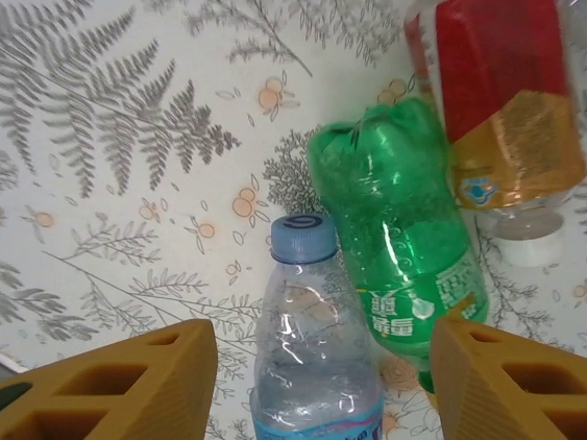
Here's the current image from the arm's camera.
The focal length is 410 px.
With scissors working up from the picture's bottom, which of the green bottle at (398,242) or the red-labelled bottle at (503,86) do they reach first?
The green bottle
To list the red-labelled bottle at (503,86) ahead of the green bottle at (398,242) when naming things across the image from one edge to the other, which edge, left or right, do you begin at?
Right
To widen the gap between the red-labelled bottle at (503,86) and the green bottle at (398,242) by nudging only the green bottle at (398,242), which side of the green bottle at (398,242) do you touch, left or right, in the camera's view?
Right
